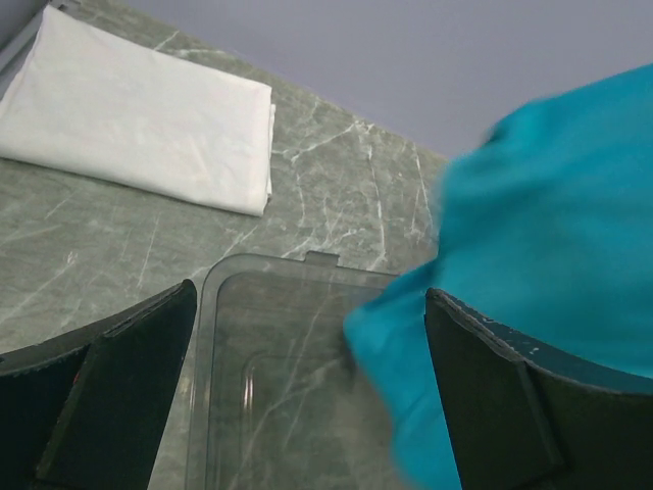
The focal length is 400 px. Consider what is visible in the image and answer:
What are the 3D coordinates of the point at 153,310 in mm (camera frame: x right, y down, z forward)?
(-49, 18, 114)

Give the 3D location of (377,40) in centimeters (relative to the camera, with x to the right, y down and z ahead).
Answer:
(7.5, -29.9, 57.2)

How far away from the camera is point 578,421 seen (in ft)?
0.195

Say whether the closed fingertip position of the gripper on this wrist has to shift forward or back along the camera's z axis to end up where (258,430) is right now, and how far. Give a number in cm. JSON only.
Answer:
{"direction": "forward", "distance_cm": 22.3}

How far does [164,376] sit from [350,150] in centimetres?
54.3

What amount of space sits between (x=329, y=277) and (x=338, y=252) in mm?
139

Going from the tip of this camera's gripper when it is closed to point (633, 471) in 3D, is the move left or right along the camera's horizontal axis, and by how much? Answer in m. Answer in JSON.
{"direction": "right", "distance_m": 0.047}

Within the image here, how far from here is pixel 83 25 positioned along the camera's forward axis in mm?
475

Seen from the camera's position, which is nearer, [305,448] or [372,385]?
[305,448]

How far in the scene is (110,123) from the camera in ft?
1.414

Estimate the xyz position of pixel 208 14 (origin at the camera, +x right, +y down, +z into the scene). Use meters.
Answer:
(-0.165, -0.331, 0.562)

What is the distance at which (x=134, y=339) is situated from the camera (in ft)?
0.336

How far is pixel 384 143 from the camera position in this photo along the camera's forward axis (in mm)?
671

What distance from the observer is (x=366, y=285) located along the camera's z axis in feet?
1.680

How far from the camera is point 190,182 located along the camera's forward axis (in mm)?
444

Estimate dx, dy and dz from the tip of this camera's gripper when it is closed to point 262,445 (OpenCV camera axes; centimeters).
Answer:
(-5.2, 16.6, 21.9)

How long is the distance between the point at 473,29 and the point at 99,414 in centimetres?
62.6

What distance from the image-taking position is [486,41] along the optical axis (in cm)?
56.0

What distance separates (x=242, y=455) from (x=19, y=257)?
26.5 cm

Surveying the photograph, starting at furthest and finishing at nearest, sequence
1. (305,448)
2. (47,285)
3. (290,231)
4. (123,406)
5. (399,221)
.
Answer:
(399,221), (290,231), (305,448), (47,285), (123,406)

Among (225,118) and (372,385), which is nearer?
(372,385)

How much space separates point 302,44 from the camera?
0.587 meters

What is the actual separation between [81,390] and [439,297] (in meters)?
0.104

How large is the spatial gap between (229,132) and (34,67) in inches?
8.31

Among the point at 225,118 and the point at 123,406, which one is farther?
the point at 225,118

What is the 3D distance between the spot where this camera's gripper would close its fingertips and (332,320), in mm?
322

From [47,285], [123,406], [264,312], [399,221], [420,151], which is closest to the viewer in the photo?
[123,406]
